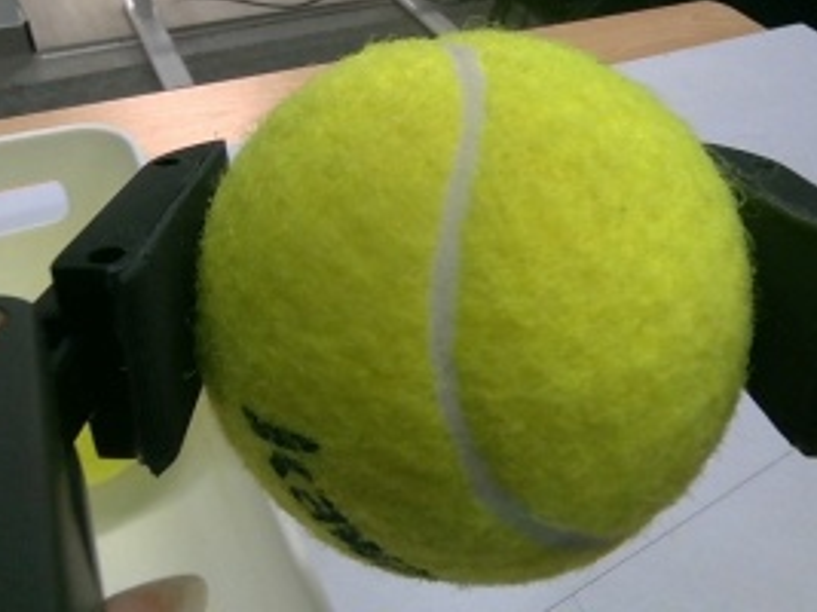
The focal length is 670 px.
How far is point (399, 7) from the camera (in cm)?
210.4
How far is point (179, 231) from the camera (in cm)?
8.6
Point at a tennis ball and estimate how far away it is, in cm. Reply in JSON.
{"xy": [472, 273], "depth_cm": 6.3}
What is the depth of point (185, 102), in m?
0.47
